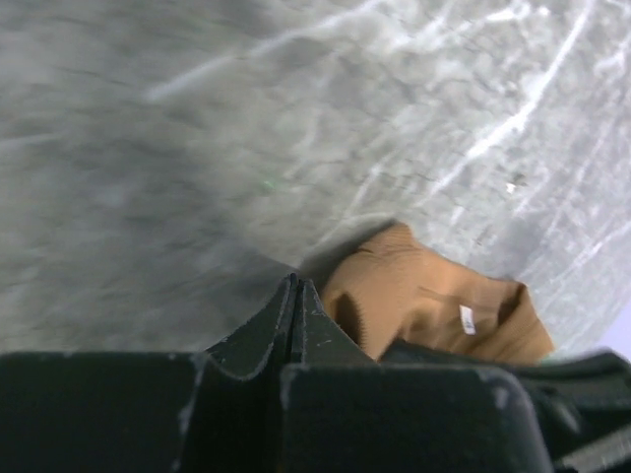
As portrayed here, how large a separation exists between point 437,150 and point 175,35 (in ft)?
0.375

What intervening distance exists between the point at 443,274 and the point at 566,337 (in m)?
0.390

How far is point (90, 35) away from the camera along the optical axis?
3.28 inches

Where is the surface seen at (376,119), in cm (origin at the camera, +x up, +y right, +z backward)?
(4.1, 2.2, -14.1)

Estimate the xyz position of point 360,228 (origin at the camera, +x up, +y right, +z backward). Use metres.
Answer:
(0.003, 0.018, -0.163)

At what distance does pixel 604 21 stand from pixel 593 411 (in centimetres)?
18.6

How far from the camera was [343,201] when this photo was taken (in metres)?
0.150

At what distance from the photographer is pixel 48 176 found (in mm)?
91

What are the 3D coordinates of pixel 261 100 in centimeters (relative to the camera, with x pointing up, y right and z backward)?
(3.8, -1.5, -11.3)

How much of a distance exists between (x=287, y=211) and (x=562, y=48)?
15.9cm

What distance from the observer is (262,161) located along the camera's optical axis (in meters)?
0.122

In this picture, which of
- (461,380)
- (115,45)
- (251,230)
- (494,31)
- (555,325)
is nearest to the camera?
(461,380)

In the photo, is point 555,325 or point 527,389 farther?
point 555,325

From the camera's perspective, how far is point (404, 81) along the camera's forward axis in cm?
14.0

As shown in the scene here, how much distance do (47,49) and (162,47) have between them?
0.075 feet

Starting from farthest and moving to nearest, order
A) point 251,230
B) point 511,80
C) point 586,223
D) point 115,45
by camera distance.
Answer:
point 586,223 > point 511,80 > point 251,230 > point 115,45

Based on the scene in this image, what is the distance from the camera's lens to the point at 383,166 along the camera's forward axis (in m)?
0.154

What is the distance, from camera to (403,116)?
14.8 cm

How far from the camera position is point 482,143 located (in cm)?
18.6

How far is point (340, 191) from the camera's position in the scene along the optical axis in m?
0.147

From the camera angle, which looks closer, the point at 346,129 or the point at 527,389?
the point at 346,129

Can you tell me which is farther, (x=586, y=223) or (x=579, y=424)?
(x=586, y=223)

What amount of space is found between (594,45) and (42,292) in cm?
26.3
